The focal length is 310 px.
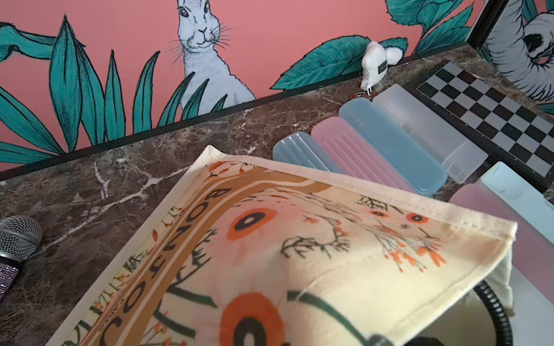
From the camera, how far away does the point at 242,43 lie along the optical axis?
542 mm

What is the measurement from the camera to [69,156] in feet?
1.77

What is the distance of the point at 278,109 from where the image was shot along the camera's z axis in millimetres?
595

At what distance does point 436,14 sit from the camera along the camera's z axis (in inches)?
26.36

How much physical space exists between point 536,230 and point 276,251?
0.51 metres

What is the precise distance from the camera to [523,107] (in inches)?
22.31

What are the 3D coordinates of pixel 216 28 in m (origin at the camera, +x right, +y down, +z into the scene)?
(-0.093, -0.212, 0.506)

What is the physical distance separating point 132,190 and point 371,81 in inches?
18.31

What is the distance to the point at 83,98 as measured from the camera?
1.642 ft

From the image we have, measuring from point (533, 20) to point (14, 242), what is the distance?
3.240ft

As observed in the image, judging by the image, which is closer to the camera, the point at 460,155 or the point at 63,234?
the point at 63,234

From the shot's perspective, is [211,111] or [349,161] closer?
[349,161]

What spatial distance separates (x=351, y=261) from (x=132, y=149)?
1.669ft

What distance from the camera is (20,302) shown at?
15.89 inches

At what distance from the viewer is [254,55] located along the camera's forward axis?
0.57m

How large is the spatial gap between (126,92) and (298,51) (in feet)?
1.00

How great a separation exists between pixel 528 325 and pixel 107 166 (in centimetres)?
62.8

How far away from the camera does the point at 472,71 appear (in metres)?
0.67

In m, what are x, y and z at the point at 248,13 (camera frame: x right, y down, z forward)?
(-0.043, -0.238, 0.509)

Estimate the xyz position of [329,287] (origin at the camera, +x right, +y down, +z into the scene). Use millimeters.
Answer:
(16, 32, 93)

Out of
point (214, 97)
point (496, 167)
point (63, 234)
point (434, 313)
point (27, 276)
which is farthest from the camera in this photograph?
point (214, 97)

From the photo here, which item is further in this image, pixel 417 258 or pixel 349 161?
pixel 349 161

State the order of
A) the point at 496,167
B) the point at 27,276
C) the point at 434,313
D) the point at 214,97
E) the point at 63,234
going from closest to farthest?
the point at 434,313 → the point at 27,276 → the point at 63,234 → the point at 496,167 → the point at 214,97
